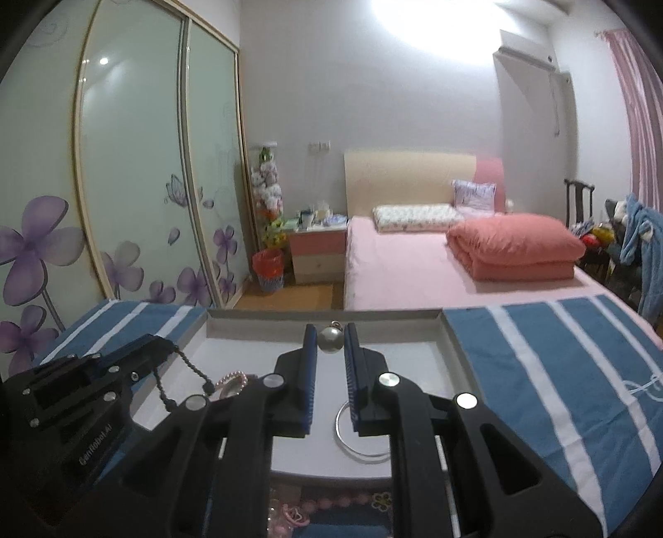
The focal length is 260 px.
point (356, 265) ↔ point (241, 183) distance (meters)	1.39
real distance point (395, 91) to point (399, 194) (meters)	0.95
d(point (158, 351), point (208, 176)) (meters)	1.73
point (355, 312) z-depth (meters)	0.32
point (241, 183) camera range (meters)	2.05
